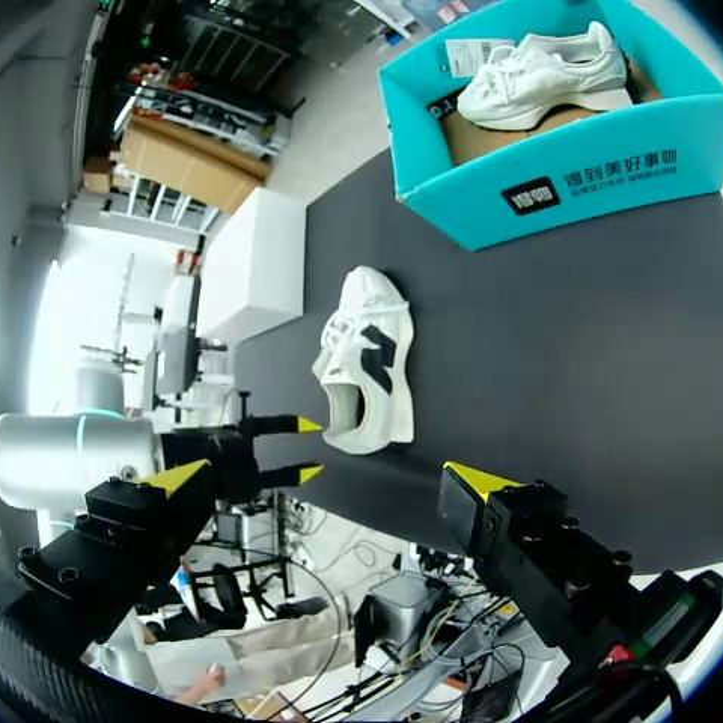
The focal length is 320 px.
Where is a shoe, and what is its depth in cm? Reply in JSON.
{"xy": [368, 335], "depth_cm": 43.3}
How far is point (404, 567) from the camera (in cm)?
108.8
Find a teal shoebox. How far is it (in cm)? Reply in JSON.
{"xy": [493, 187], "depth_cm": 25.1}
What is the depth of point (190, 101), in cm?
229.6
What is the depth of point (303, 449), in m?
0.647
